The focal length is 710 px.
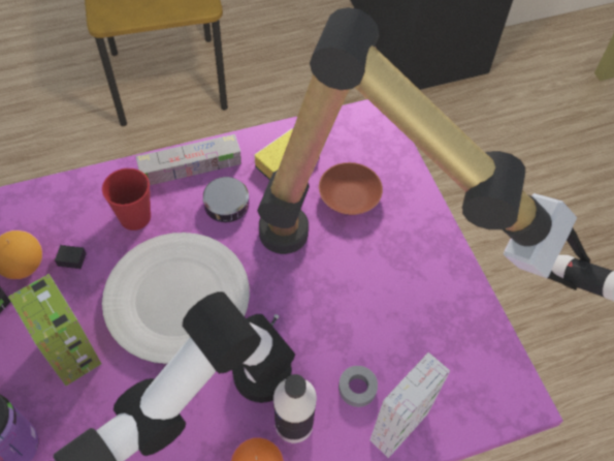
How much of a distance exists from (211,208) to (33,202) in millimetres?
339

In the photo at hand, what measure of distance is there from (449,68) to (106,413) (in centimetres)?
202.6

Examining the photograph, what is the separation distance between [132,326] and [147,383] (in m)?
0.196

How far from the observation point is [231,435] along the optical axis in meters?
1.093

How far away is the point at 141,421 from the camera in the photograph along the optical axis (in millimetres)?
967

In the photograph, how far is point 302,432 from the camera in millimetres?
1054

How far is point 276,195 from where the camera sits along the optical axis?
1155mm

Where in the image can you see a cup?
(129, 191)

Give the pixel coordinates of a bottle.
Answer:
[591,277]

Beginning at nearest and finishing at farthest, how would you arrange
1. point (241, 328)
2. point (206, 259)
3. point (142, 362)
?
point (241, 328), point (142, 362), point (206, 259)

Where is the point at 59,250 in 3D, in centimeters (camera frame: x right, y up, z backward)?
(-43.4, -3.5, -123.6)

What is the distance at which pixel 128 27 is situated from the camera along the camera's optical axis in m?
2.244

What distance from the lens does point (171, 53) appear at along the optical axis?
2.830m

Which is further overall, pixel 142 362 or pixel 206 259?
pixel 206 259

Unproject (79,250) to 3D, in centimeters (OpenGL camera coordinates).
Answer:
(-39.8, -3.5, -123.7)

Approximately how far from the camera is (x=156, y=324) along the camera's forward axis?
118.5 cm

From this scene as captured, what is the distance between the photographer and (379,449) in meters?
1.087

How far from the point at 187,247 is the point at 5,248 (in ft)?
0.984

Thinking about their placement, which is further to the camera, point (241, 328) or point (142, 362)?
point (142, 362)
